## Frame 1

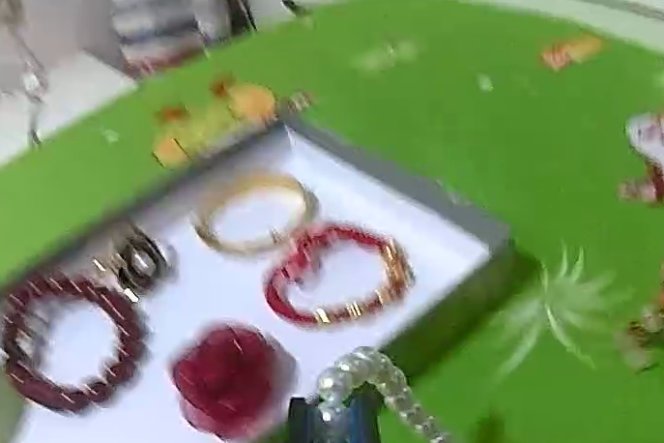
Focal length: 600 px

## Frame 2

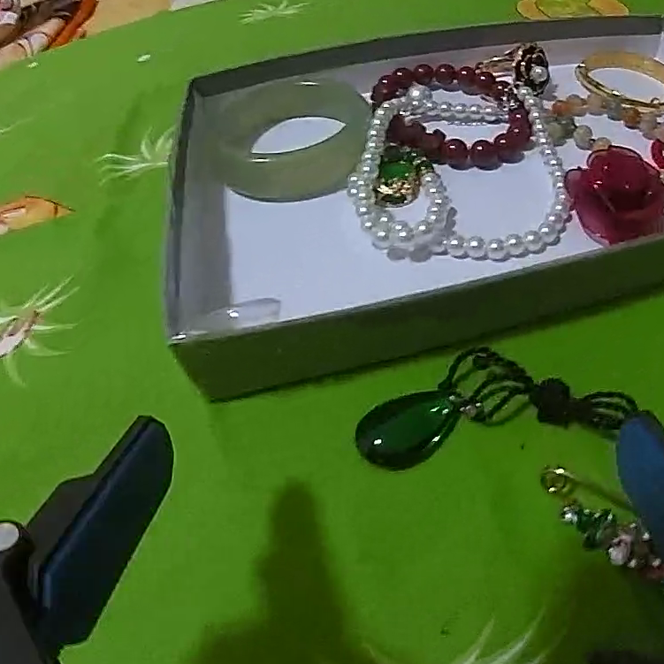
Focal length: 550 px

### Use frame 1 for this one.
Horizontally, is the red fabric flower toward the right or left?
left

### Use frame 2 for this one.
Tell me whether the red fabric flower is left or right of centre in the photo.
right

